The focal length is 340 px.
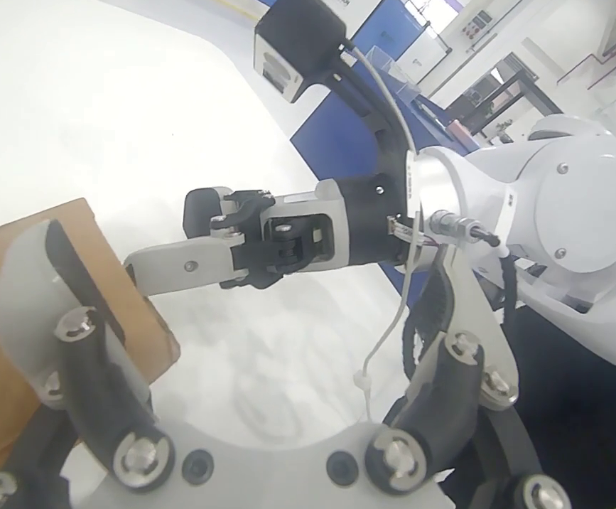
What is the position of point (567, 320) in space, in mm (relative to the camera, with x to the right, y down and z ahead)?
(166, 42, 230)

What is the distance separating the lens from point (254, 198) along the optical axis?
0.593ft

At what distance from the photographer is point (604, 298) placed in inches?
8.55

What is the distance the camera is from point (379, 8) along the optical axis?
4.183m

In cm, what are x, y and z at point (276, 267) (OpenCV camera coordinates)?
(-1.6, 0.6, 17.1)

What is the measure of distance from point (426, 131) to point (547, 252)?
403mm

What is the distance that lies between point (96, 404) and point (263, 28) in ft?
0.522

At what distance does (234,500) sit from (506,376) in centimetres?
7.1

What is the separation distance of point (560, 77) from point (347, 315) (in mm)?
8106

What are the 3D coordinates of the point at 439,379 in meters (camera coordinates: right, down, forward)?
(0.030, 0.028, 0.081)

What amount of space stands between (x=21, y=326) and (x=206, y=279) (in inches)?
3.32

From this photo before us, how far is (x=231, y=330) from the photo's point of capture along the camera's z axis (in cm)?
27.0

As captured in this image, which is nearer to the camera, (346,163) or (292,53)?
(292,53)

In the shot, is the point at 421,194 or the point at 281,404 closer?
the point at 421,194

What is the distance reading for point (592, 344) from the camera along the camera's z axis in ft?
0.769

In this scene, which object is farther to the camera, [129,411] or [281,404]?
[281,404]

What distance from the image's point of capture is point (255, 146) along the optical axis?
0.460 meters

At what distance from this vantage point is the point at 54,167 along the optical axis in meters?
0.236

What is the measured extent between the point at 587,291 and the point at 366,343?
0.680 feet

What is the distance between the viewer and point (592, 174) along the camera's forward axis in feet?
0.600

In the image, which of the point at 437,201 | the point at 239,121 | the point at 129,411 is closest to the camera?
the point at 129,411

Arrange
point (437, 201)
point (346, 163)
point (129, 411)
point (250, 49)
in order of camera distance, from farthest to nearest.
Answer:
1. point (250, 49)
2. point (346, 163)
3. point (437, 201)
4. point (129, 411)

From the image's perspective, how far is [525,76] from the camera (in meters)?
1.419
